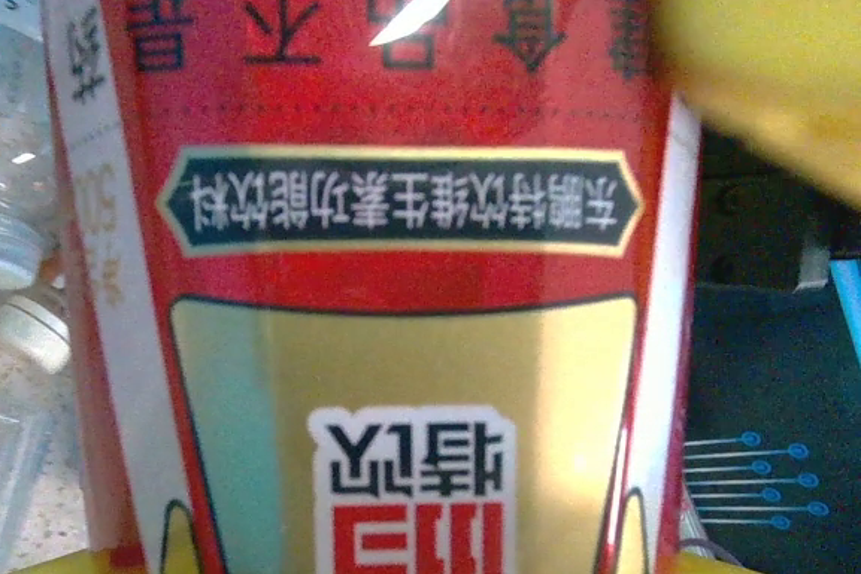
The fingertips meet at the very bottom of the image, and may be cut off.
**Question:** Tell me the sideways offset of the white cap at (23, 327) relative to the end effector.
**Answer:** Maybe 14.3cm left.

**Question:** Would the gripper still be short of the white cap at (23, 327) after advancing 21cm in the direction it points? Reply YES or NO.
**Answer:** NO

